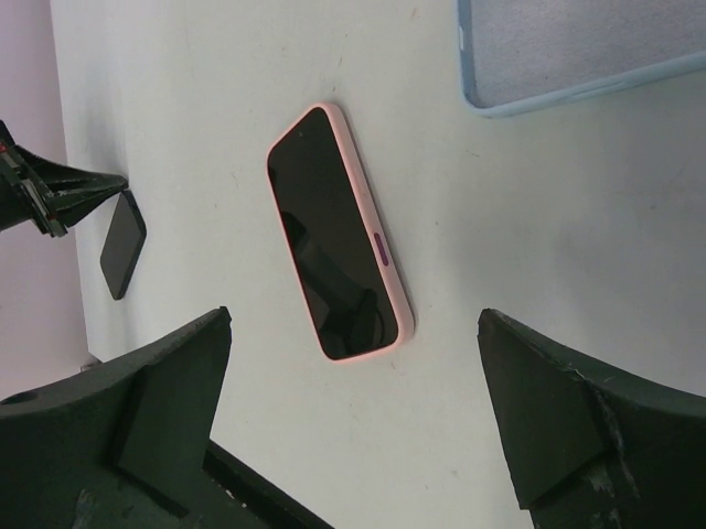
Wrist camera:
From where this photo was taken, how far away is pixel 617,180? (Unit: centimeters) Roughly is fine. Approximately 16cm.
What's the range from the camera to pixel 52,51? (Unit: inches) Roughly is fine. Approximately 27in.
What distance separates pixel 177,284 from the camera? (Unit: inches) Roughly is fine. Approximately 18in.
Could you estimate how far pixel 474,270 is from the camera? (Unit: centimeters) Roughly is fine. Approximately 20cm.
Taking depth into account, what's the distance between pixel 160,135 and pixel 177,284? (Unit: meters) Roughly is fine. Approximately 0.15m.
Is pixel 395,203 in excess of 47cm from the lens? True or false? False.
